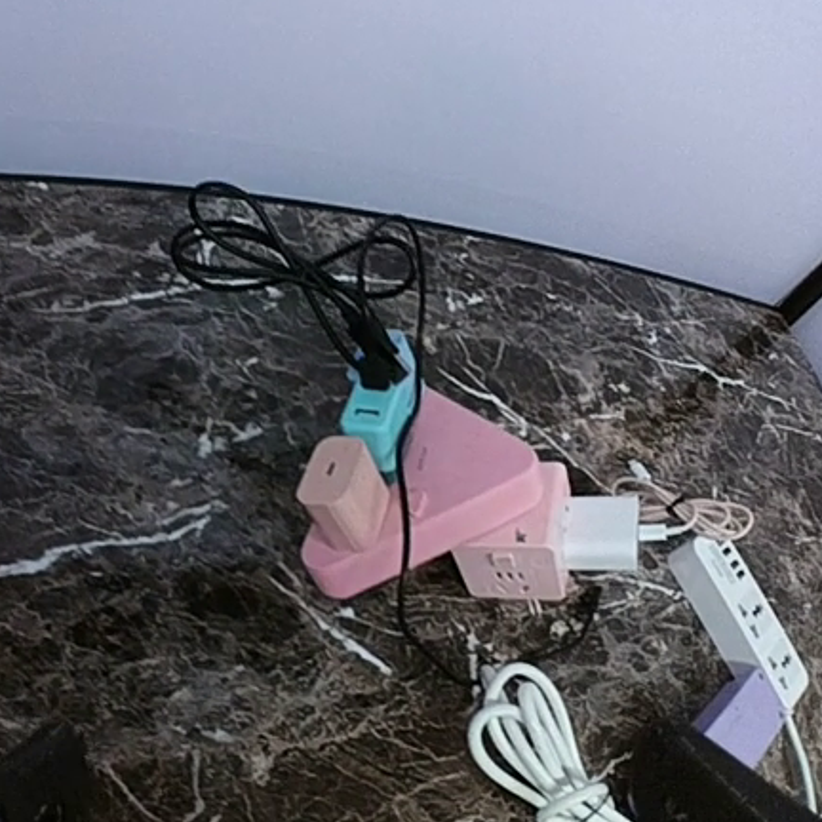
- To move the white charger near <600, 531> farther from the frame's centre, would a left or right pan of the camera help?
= left
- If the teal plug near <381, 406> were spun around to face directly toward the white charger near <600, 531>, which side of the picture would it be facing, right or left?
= right
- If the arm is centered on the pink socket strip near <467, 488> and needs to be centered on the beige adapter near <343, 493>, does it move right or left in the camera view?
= left
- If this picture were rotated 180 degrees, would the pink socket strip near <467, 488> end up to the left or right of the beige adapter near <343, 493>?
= left
